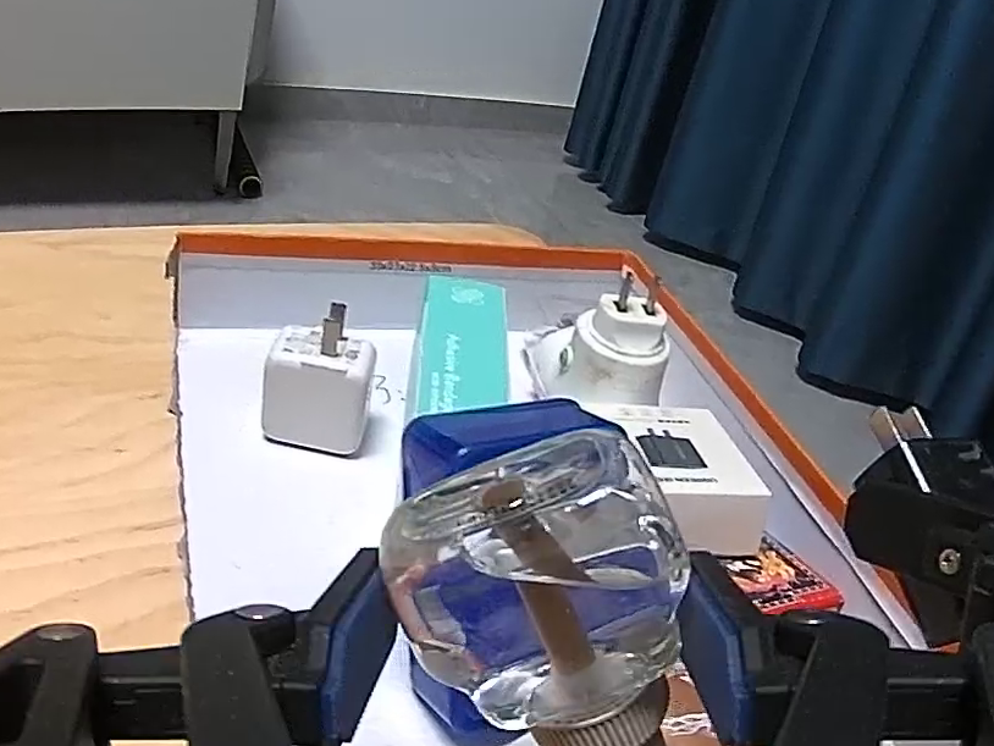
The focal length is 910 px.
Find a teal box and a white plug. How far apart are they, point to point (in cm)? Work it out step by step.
Teal box: pixel (463, 320), depth ≈ 32.5 cm
White plug: pixel (313, 370), depth ≈ 33.0 cm
Offset across the image ≈ 5.9 cm
Depth offset = 33.0 - 32.5 = 0.5 cm
Distance = √(offset across the image² + depth offset²) = √(5.9² + 0.5²) = 5.9 cm
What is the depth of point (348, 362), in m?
0.335
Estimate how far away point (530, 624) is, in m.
0.130
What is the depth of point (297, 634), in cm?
11.1
